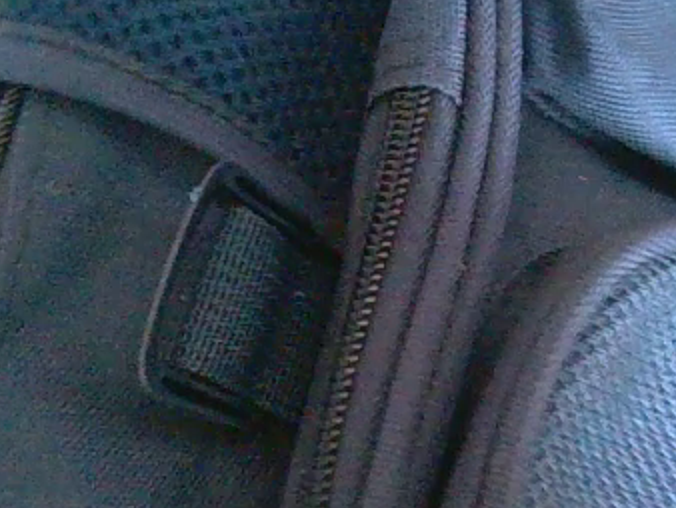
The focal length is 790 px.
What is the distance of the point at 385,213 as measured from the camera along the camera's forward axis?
10.3 centimetres

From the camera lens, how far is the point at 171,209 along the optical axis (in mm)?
130

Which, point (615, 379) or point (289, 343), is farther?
point (289, 343)

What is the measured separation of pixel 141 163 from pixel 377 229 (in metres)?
0.05

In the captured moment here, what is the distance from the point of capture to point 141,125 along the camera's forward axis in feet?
0.42

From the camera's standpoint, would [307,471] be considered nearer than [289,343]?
Yes

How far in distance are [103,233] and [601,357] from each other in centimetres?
7.7

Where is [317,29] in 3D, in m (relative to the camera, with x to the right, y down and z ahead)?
(-0.003, -0.036, 0.134)

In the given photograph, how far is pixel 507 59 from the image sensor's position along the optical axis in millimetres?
115

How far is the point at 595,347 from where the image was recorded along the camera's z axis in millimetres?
100

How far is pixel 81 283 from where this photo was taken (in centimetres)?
12.5

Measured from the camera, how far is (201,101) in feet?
0.41

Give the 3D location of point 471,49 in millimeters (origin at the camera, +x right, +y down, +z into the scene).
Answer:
(18, -28, 111)

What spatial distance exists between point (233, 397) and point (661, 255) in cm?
6.7

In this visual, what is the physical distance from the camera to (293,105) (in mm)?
131

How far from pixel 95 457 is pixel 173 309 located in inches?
0.99

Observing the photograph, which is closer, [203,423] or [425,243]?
[425,243]

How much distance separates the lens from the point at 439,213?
0.335 feet

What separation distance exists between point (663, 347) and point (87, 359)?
8.4cm

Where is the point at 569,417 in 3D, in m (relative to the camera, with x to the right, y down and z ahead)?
(0.029, 0.020, 0.096)
